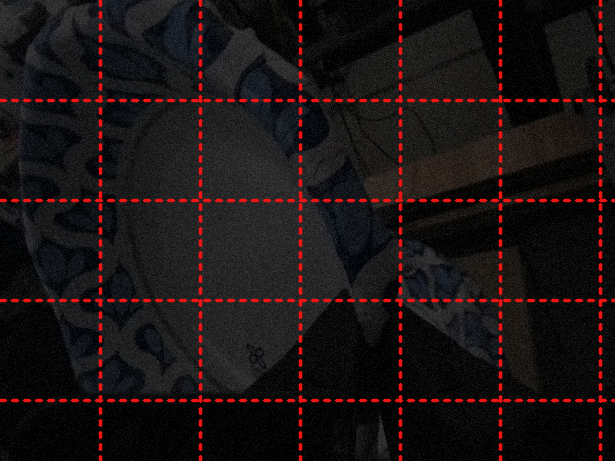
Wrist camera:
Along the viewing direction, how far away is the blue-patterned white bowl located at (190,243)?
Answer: around 18.0 cm
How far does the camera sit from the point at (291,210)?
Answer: around 14.4 cm
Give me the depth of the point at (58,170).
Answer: around 16.6 cm
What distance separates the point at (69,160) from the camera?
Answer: around 16.7 cm
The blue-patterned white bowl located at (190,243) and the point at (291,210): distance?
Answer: around 5.8 cm
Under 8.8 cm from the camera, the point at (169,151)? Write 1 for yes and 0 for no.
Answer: 0
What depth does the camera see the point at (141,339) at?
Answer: around 18.2 cm
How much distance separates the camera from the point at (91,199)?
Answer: around 17.4 cm
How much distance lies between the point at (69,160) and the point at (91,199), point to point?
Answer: around 1.7 cm
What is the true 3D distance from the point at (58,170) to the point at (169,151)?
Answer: around 4.4 cm
